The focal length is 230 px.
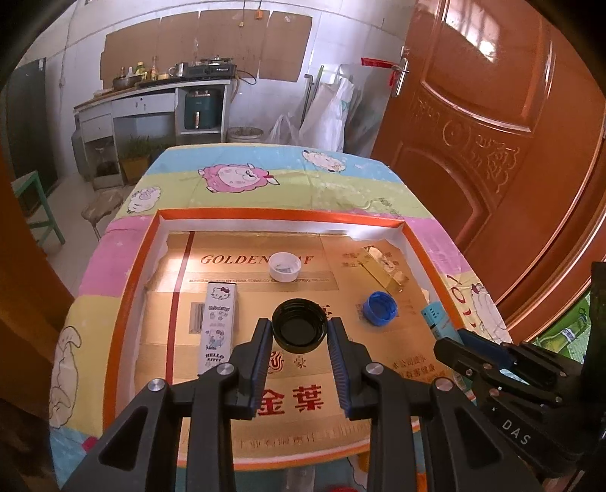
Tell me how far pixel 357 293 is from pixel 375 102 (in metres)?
1.504

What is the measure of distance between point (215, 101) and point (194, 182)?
1351 mm

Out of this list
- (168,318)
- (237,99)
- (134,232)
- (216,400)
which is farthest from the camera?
(237,99)

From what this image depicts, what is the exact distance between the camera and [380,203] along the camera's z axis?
1.223ft

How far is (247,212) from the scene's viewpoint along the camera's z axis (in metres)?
0.236

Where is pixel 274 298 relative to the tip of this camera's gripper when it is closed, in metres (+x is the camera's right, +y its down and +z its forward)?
(-0.023, -0.005, 0.069)

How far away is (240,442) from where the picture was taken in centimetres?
11.9

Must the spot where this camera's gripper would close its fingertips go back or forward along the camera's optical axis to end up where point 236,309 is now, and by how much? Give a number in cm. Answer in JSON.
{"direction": "forward", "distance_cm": 5.6}

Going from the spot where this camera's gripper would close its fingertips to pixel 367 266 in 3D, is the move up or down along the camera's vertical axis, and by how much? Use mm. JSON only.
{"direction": "up", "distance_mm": 33}

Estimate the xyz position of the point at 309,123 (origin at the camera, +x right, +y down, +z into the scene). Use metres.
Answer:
(0.054, -0.891, 1.274)

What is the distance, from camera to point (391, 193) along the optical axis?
413 mm

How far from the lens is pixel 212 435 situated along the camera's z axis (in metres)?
0.047

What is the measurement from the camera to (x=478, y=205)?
48.7 centimetres

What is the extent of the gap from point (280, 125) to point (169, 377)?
123.6 cm

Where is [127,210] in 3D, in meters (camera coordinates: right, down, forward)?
(-0.239, -0.075, 0.250)

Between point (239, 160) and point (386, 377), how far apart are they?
424 mm

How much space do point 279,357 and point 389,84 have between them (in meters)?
1.079

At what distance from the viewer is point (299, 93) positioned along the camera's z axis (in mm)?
1543

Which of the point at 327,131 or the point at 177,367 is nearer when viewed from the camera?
the point at 177,367

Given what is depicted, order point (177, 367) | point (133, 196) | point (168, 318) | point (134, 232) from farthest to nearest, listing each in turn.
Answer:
1. point (133, 196)
2. point (134, 232)
3. point (168, 318)
4. point (177, 367)

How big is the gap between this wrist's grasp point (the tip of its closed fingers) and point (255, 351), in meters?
0.045

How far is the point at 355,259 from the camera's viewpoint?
10.02 inches

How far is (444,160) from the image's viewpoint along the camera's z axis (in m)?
0.577

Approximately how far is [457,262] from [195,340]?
366 mm

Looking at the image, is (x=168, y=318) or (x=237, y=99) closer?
(x=168, y=318)

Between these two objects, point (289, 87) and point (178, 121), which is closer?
point (178, 121)

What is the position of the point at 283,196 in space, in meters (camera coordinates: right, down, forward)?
(-0.025, -0.098, 0.323)
